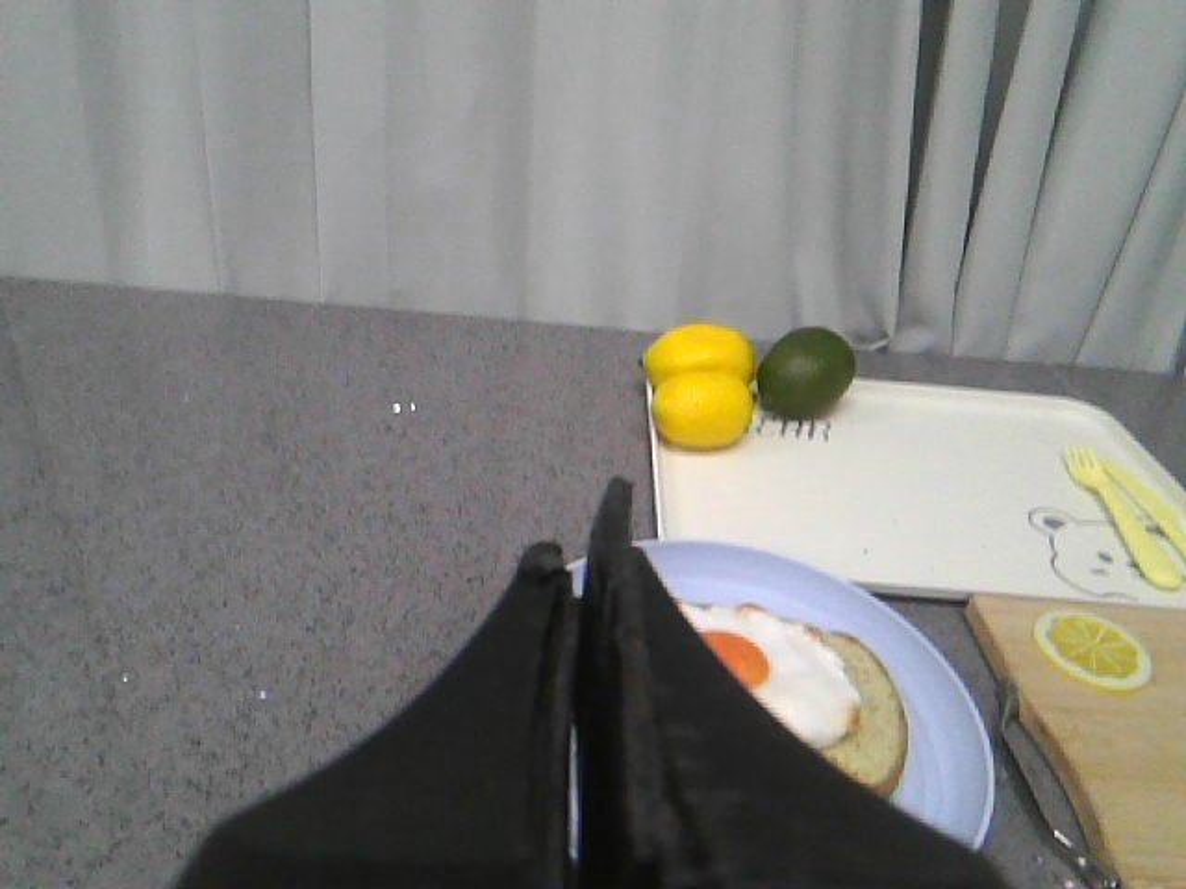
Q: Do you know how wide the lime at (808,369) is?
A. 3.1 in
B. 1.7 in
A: A
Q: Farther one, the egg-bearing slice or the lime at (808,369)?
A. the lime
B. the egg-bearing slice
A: A
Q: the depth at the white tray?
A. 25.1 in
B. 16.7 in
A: A
